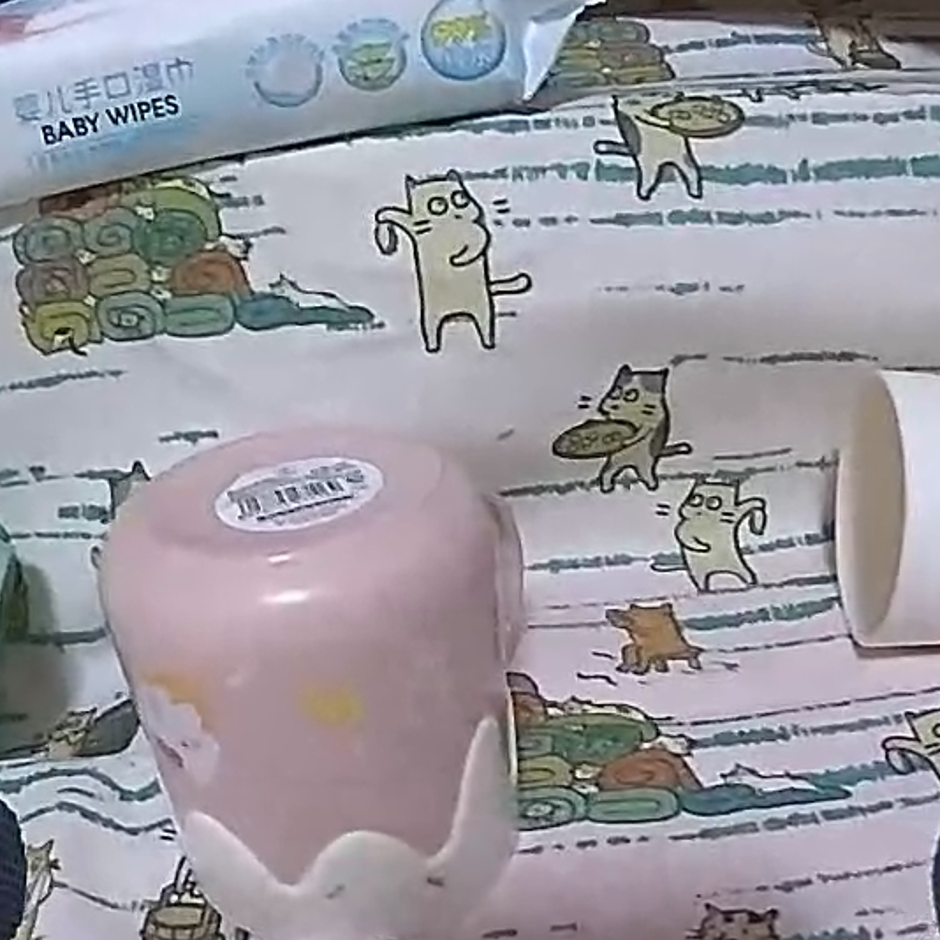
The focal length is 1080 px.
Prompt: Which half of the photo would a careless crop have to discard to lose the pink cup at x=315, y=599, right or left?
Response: left

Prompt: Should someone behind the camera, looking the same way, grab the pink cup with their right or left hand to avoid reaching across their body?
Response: left

